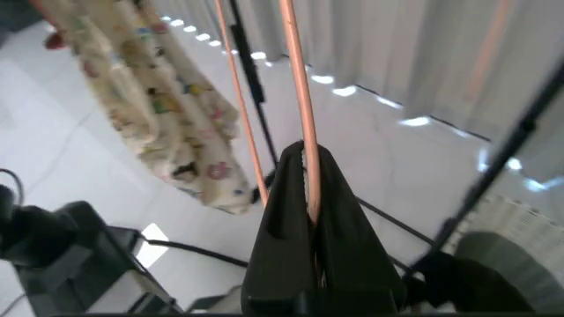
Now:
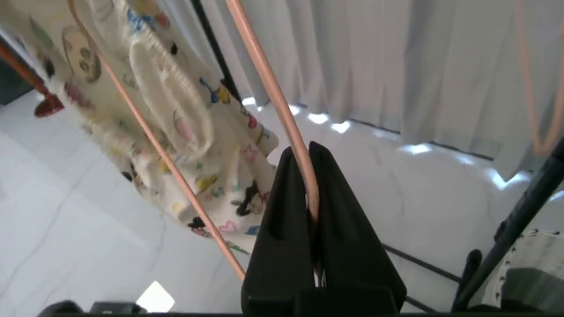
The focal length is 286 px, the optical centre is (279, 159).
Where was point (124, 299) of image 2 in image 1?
[129, 227]
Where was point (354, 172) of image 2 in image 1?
[352, 135]
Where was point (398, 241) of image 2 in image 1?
[382, 203]
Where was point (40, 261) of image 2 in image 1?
[50, 185]
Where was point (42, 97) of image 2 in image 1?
[53, 29]
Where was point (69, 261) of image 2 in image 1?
[76, 188]
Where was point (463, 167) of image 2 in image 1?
[458, 143]
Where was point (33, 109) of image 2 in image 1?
[42, 40]
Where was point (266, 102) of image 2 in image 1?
[278, 59]
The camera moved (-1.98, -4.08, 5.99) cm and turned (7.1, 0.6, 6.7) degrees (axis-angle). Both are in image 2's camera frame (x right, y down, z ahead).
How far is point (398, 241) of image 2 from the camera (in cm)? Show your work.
Same point in image 1: (382, 203)
Lens distortion: small
Corrected for the turn = (382, 203) rotated by (-7.1, -0.6, -6.7) degrees = (388, 227)
Shift in y = 227 − 241 = -14 px
Pixels from centre = 227 − 159 = 68 px
Depth = (focal length × move down − pixels from centre × move ahead) / shift = (286 × (-4.08) − 68 × 5.99) / (-14) = (-1166.88 − 407.32) / (-14) = -1574.2 / (-14) = 112.4 cm
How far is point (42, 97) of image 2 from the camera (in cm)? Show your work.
Same point in image 1: (53, 29)
Lens distortion: small
Corrected for the turn = (53, 29) rotated by (-7.1, -0.6, -6.7) degrees = (46, 95)
Shift in x = 46 − 42 = 4 px, too small to triangulate
Estimated depth ≈ 274.3 cm
